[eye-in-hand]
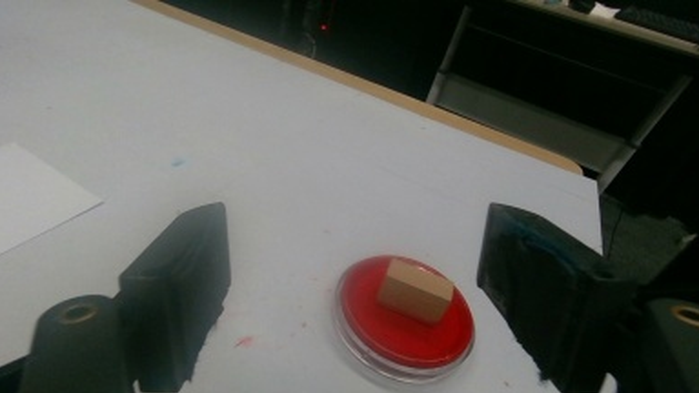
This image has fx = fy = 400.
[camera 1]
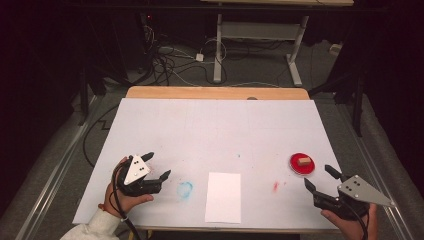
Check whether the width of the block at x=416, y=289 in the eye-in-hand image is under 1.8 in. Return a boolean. true
